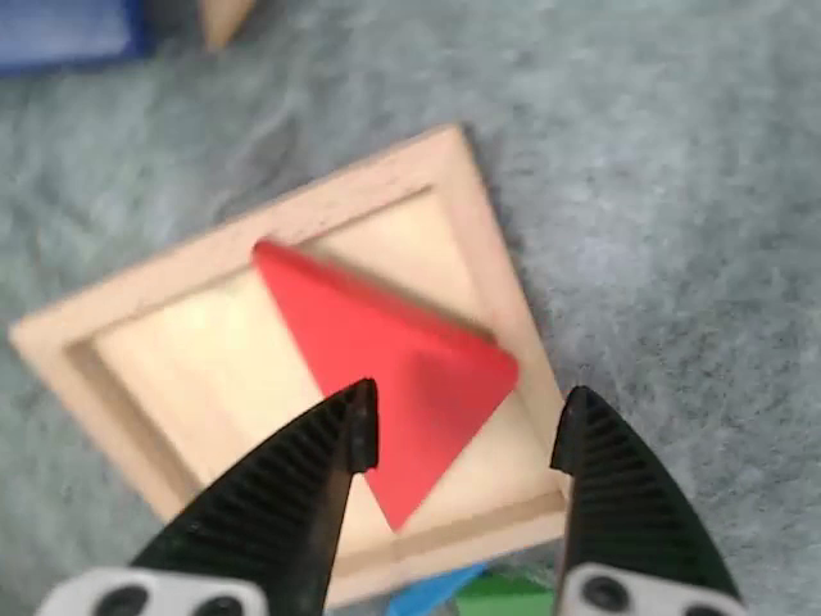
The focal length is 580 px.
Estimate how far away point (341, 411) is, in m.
0.12
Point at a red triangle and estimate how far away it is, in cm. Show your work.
Location: (385, 374)
Edges: (320, 389), (453, 321)
Size in pixels = sqrt((453 - 320)^2 + (389 - 321)^2) = 149 px
Physical size ≈ 4.0 cm
Depth = focal length * physical size / size in pixels = 580 * 4.0 / 149 = 15.6 cm
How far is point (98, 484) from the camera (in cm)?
18.3
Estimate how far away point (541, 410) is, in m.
0.17
